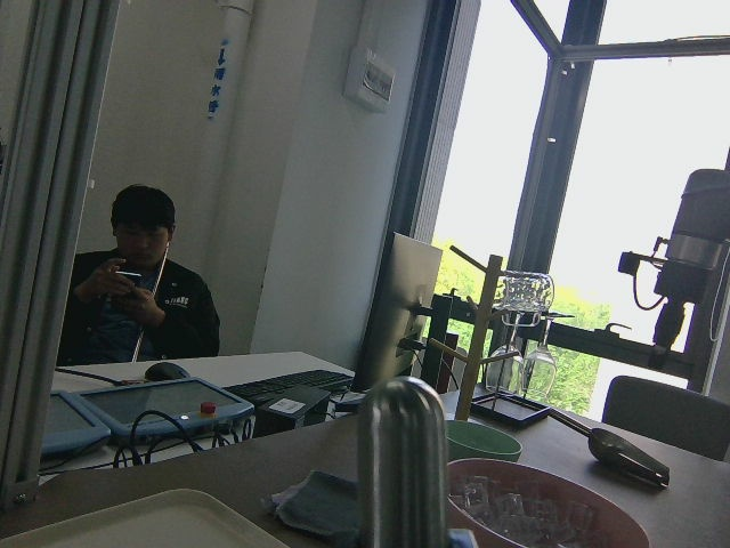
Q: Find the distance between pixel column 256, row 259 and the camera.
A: Roughly 2.47 m from the viewpoint.
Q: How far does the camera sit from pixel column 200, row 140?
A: About 2.54 m from the camera.
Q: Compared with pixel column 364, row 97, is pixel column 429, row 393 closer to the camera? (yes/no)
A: yes
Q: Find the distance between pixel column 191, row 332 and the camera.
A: Looks like 1.77 m.
